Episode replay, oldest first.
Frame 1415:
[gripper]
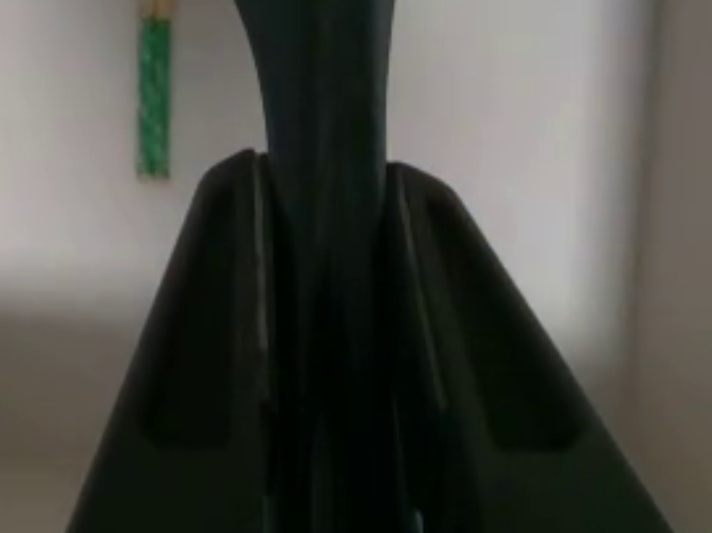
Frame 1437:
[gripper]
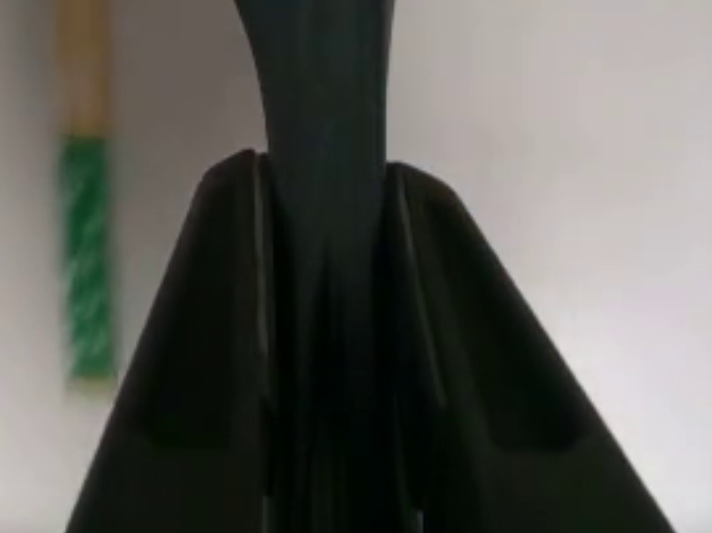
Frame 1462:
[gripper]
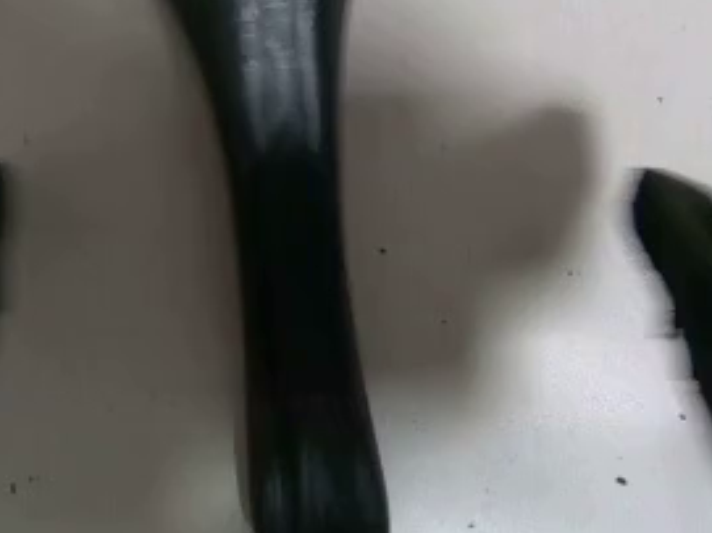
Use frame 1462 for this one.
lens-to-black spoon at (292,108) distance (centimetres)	13.0
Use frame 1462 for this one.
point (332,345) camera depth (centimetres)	13.7
